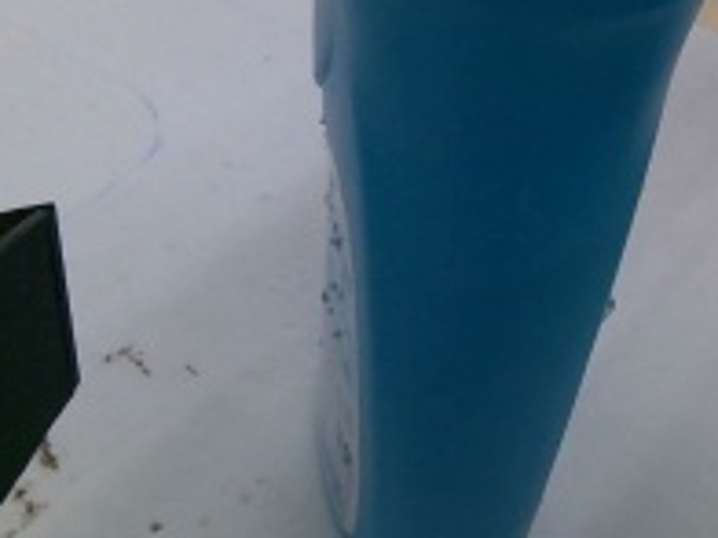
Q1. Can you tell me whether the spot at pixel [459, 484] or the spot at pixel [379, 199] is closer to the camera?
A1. the spot at pixel [379, 199]

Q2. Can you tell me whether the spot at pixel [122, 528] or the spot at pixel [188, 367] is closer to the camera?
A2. the spot at pixel [122, 528]

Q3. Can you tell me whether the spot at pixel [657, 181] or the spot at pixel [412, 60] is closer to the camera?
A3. the spot at pixel [412, 60]

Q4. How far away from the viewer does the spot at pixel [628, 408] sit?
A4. 22.0 cm

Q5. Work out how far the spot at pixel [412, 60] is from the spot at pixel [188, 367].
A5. 16.0 cm

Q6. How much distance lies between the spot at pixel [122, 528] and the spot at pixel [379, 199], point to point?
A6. 13.1 cm

